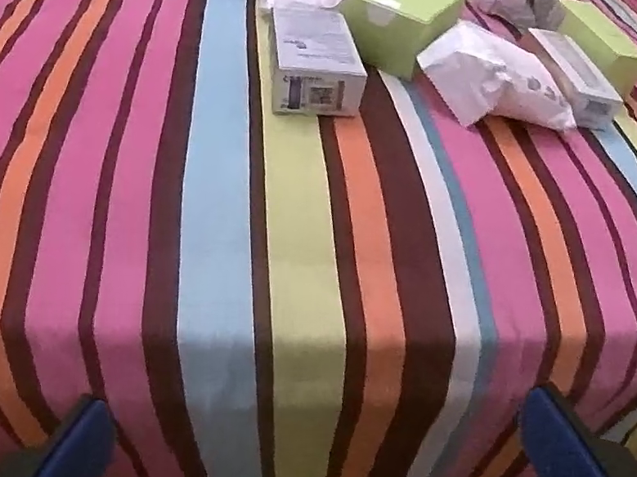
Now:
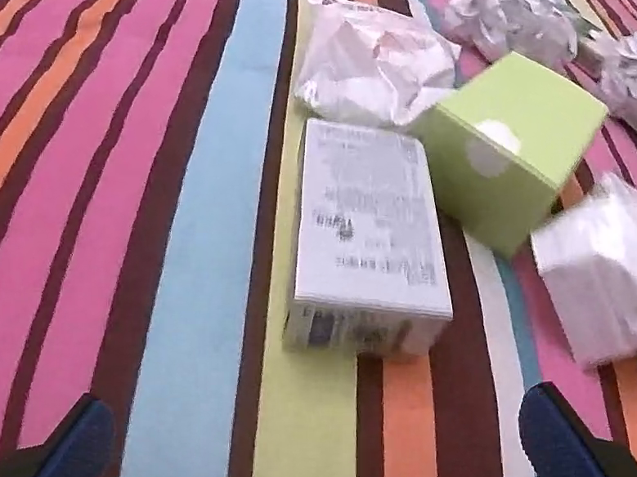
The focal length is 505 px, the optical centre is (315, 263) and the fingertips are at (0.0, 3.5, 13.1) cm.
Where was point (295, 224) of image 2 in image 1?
[272, 61]
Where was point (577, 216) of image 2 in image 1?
[442, 37]
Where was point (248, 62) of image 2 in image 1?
out of view
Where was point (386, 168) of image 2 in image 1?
[321, 24]
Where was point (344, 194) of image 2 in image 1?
[298, 33]
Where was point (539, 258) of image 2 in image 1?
[423, 65]
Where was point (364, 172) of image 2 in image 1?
[308, 25]
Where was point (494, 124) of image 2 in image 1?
out of view
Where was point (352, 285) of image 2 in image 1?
[308, 63]
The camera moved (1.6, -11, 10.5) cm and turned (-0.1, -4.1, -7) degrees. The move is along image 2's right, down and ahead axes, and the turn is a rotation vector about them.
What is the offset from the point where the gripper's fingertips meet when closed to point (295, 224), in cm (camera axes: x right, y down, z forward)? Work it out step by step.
Match in image 1: (272, 61)
Lens distortion: too large to triangulate
Estimated depth ≈ 16.2 cm
Right of the camera = (x - centre x) · depth / focal length = (295 - 315) · 16.2 / 505 = -0.6 cm
Down from the camera = (y - centre y) · depth / focal length = (224 - 263) · 16.2 / 505 = -1.3 cm
Offset = (right, down, depth) - fingertips = (-0.6, -1.3, 16.2) - (0.0, 3.5, 13.1) = (-0.6, -4.8, 3.1) cm
Is that point where the fingertips would close? no
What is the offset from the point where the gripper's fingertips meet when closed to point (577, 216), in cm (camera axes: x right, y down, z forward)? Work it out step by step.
Match in image 1: (442, 37)
Lens distortion: too large to triangulate
Estimated depth ≈ 16.8 cm
Right of the camera ≈ 9.7 cm
Down from the camera ≈ -1.8 cm
Offset = (right, down, depth) - fingertips = (9.7, -1.8, 16.8) - (0.0, 3.5, 13.1) = (9.7, -5.3, 3.7) cm
Is that point where the fingertips would close? no
